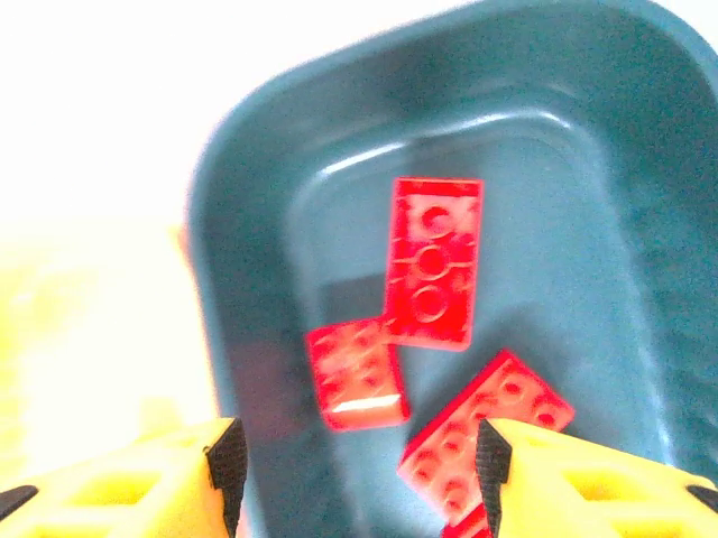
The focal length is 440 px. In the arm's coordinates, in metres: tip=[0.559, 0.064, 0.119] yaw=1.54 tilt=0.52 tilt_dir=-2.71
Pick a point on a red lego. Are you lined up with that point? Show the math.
Red lego: at (352, 355)
Where the gripper would land: (419, 357)
Gap right in the picture ≈ -0.024 m
Gap up in the picture ≈ 0.003 m
Picture right, in the arm's axes = (cos(yaw), sin(yaw)) = (cos(1.54), sin(1.54)) = (0.031, 1.000)
Picture up, in the arm's axes = (-sin(yaw), cos(yaw)) = (-1.000, 0.031)
Move = gap right · picture right + gap up · picture up = -0.024 · (0.031, 1.000) + 0.003 · (-1.000, 0.031) = (-0.004, -0.024) m
Goal = tip + move = (0.559, 0.064) + (-0.004, -0.024) = (0.555, 0.040) m
Length of the move = √((-0.004)² + (-0.024)²) = 0.024 m
Lined up (within 0.02 m)? 0.024 ≥ 0.02, so no
